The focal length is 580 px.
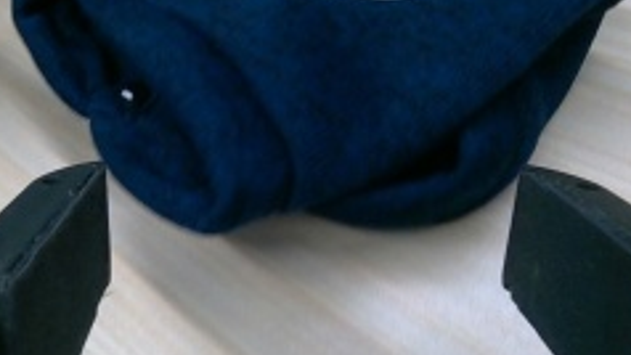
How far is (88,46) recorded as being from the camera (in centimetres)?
22.3

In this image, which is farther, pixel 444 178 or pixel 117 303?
pixel 117 303

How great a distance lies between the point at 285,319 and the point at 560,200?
0.394 ft

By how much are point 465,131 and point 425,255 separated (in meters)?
0.044

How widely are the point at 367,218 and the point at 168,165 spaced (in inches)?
2.56

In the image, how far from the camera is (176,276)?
0.666 feet

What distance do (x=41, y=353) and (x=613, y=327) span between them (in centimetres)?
7.2

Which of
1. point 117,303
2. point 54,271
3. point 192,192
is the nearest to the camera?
point 54,271

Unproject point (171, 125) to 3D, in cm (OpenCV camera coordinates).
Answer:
(-5.0, -1.8, 19.4)

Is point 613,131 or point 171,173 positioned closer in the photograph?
point 171,173

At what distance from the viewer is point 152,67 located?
0.183 metres

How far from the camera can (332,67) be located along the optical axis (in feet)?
0.587

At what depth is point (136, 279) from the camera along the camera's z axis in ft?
0.673

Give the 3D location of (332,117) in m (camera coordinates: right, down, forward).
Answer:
(0.005, -0.018, 0.171)

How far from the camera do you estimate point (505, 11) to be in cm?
17.7

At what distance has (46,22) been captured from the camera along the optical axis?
0.739 feet

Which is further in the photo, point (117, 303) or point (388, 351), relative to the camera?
point (117, 303)

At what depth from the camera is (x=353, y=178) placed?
0.171m

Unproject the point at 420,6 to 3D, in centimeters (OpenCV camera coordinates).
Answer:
(3.3, -5.6, 19.0)

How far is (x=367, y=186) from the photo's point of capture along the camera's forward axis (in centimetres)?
17.8

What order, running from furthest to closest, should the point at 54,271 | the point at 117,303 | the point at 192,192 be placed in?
the point at 117,303, the point at 192,192, the point at 54,271

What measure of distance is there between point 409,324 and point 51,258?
13.2 cm

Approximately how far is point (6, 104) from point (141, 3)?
0.347 feet
